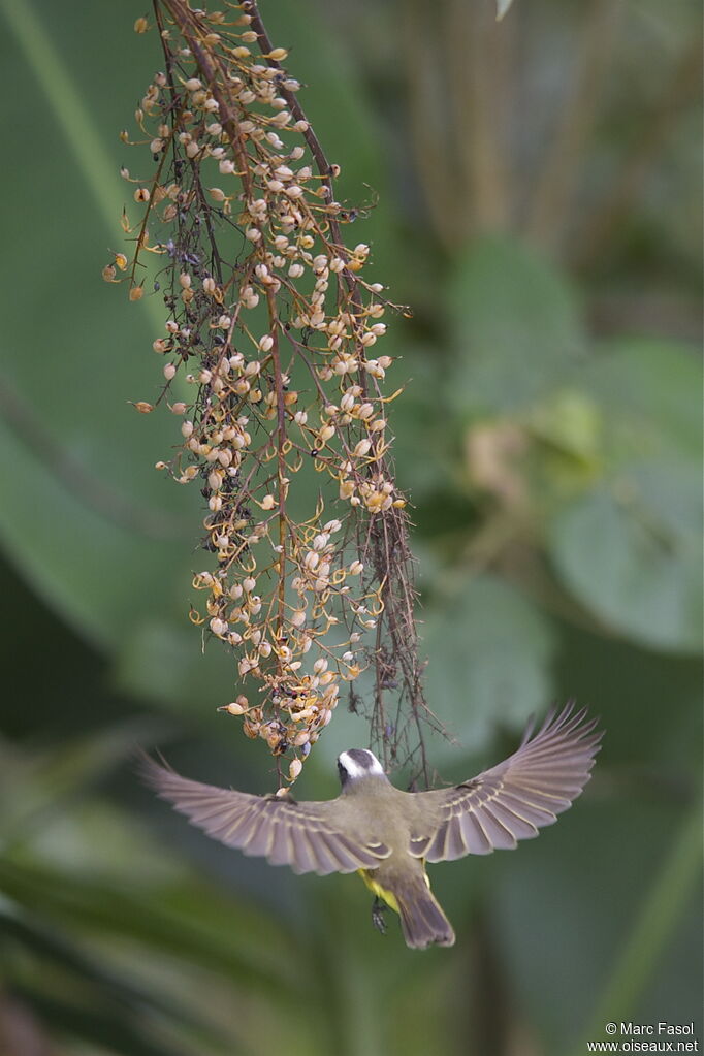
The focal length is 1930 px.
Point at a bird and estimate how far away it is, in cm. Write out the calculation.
Pixel: (401, 820)
Edges: (197, 826), (580, 791)
Size in pixels = sqrt((580 - 197)^2 + (826 - 791)^2) = 385 px
Physical size: about 21.5 cm
Depth = focal length * physical size / size in pixels = 1930 * 21.5 / 385 = 107.8 cm
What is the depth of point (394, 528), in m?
1.071
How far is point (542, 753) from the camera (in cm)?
108.3
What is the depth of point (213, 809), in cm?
99.3
